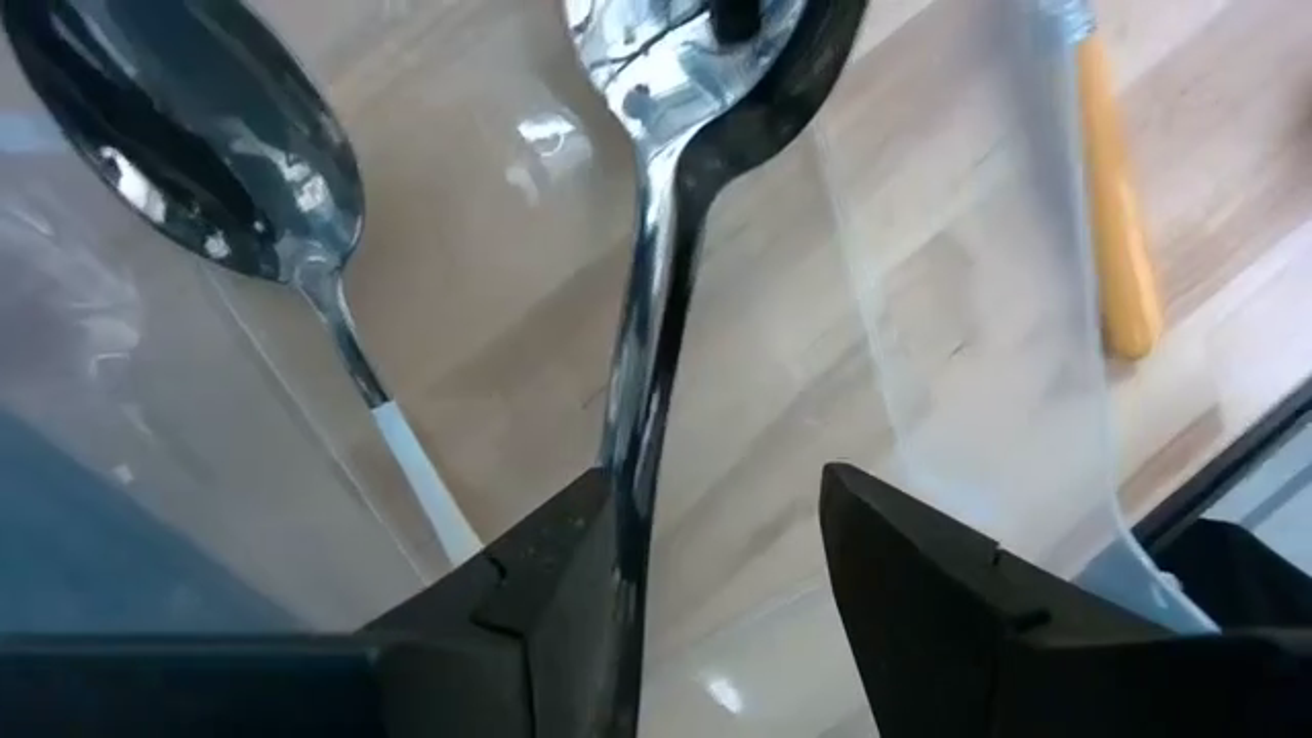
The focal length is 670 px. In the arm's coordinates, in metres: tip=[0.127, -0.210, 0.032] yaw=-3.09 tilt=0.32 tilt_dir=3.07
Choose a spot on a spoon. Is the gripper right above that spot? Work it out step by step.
Spoon: at (667, 244)
Where the gripper would land: (656, 404)
Error right in the image ≈ 0.002 m
Error up in the image ≈ 0.034 m
Image right, in the arm's axes = (cos(yaw), sin(yaw)) = (cos(-3.09), sin(-3.09)) = (-0.999, -0.052)
Image up, in the arm's axes = (-sin(yaw), cos(yaw)) = (0.052, -0.999)
Move = error right × image right + error up × image up = 0.002 × (-0.999, -0.052) + 0.034 × (0.052, -0.999) = (0.000, -0.034) m
New position = tip + move = (0.127, -0.210) + (0.000, -0.034) = (0.127, -0.244) m
Length of the move = √(0.000² + (-0.034)²) = 0.034 m
Lined up (within 0.02 m)? 0.034 ≥ 0.02, so no
